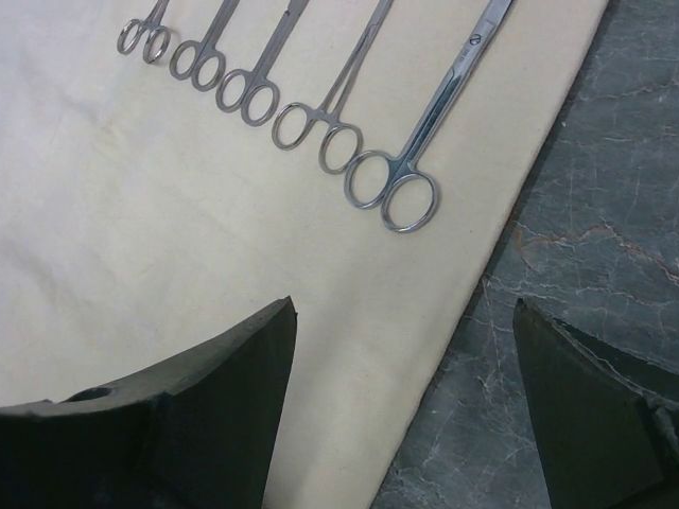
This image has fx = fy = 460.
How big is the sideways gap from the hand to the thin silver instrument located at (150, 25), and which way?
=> Estimate: 18.7 centimeters left.
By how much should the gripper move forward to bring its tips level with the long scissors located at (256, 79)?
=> 18.0 centimeters in the pointing direction.
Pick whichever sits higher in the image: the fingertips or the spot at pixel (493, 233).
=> The spot at pixel (493, 233) is higher in the image.
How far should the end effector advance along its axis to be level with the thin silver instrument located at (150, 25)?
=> 25.9 centimeters ahead.
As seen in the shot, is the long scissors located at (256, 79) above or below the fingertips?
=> The long scissors located at (256, 79) appears above the fingertips in the shot.
